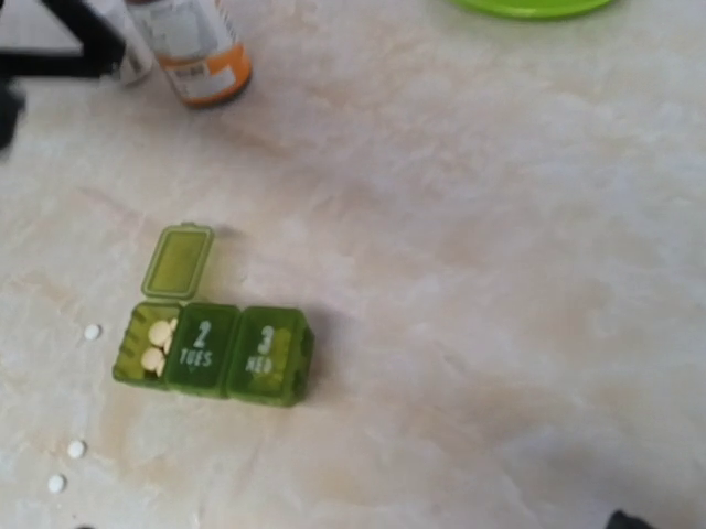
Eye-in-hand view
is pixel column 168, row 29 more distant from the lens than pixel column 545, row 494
Yes
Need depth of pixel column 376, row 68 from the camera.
Around 0.342 m
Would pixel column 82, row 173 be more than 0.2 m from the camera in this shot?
Yes
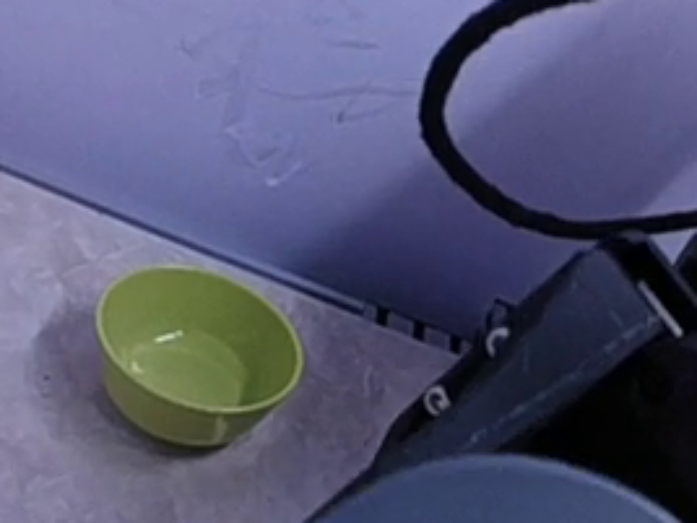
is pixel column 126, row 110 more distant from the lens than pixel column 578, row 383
Yes
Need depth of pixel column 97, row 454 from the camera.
Around 0.454 m
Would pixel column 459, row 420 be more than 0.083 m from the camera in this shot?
Yes
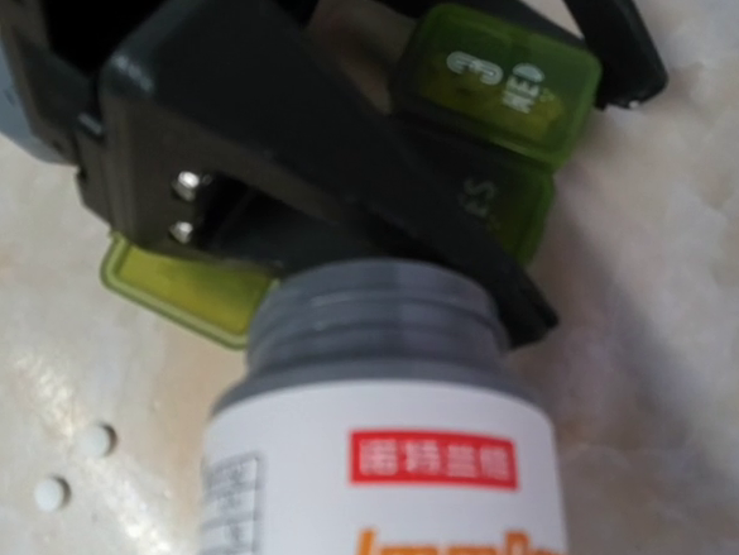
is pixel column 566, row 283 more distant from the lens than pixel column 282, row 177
Yes
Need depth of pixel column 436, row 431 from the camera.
Around 0.069 m
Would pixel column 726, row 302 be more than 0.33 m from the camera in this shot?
No
